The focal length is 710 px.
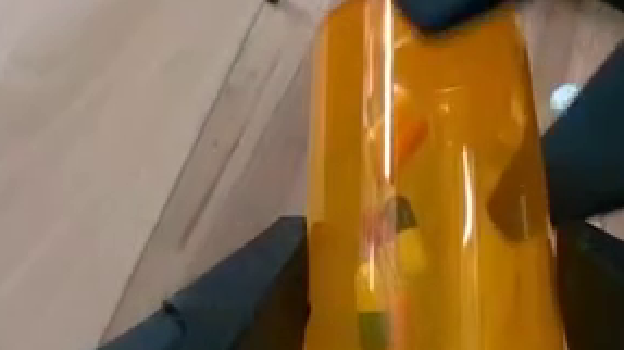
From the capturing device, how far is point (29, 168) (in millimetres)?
279

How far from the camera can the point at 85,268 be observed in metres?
0.273

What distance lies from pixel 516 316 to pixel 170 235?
0.358 m

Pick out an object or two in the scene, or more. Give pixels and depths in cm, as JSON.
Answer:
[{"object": "orange medicine bottle", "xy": [431, 170], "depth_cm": 10.0}]

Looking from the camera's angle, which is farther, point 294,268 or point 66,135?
point 66,135

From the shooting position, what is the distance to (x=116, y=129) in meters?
0.293

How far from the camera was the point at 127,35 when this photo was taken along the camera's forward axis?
307mm

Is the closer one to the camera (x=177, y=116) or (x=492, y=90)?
(x=492, y=90)

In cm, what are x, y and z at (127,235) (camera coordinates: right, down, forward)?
(-7.0, 2.3, 28.1)

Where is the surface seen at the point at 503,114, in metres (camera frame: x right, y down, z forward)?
(0.029, -0.009, 0.104)

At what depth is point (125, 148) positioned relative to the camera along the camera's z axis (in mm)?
291

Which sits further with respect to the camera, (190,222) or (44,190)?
(190,222)

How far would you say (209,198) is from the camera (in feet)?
1.468

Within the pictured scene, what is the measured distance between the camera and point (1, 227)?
0.271 metres

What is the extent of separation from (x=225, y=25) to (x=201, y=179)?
0.493ft

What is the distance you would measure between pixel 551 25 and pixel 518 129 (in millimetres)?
508

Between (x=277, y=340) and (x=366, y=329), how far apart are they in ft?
0.053

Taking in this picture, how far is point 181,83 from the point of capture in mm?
306
